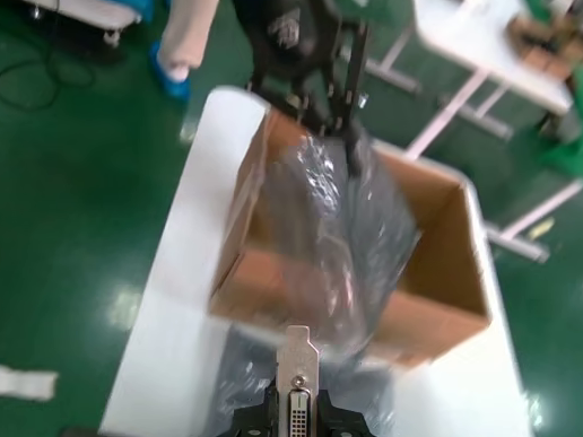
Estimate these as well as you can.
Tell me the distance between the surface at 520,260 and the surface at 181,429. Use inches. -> The direct distance between the surface at 520,260 and the surface at 181,429 works out to 79.7 in.
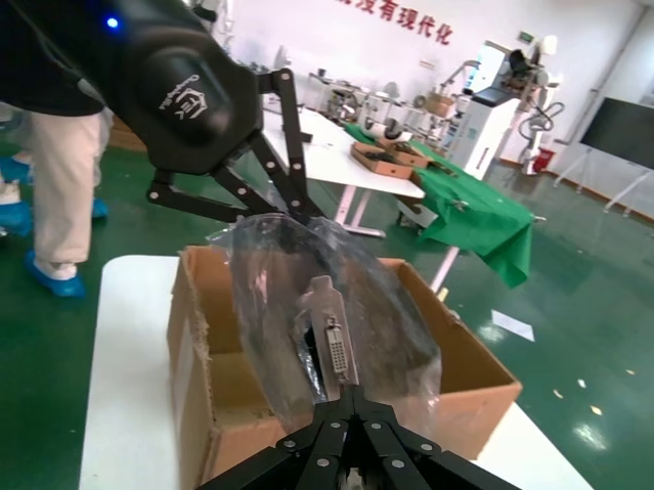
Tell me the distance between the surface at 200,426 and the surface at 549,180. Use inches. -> The direct distance between the surface at 200,426 and the surface at 549,180 works out to 334.1 in.
